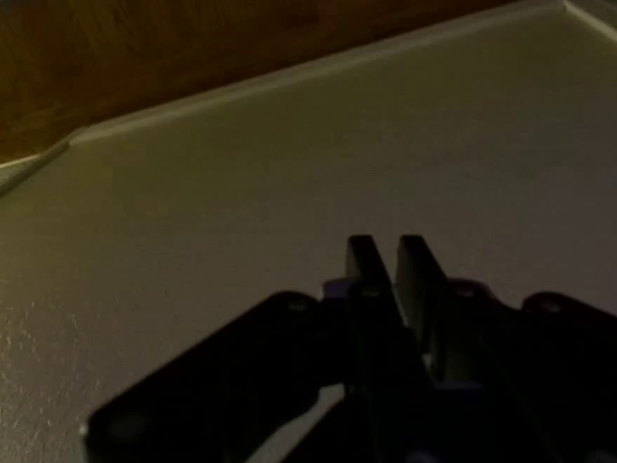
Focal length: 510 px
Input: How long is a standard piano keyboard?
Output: about 1.2 metres
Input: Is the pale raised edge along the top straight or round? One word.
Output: straight
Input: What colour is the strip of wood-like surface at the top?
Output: reddish brown
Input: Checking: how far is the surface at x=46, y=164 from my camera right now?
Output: Somewhere near 133.3cm.
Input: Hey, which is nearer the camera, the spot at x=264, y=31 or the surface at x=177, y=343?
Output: It's the surface at x=177, y=343.
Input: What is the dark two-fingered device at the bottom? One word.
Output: gripper
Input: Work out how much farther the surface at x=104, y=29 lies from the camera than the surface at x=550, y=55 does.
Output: Roughly 56.7cm farther from the camera.
